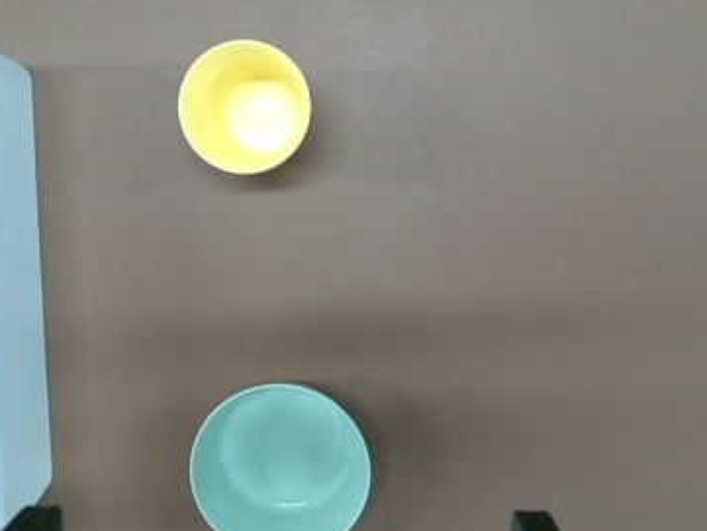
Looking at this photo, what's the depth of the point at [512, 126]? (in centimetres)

51.0

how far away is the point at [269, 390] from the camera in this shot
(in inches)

21.0

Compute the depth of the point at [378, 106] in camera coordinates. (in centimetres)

50.7

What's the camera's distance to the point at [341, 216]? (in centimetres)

52.3

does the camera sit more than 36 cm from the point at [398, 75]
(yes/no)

yes

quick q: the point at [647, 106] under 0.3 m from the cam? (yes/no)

no

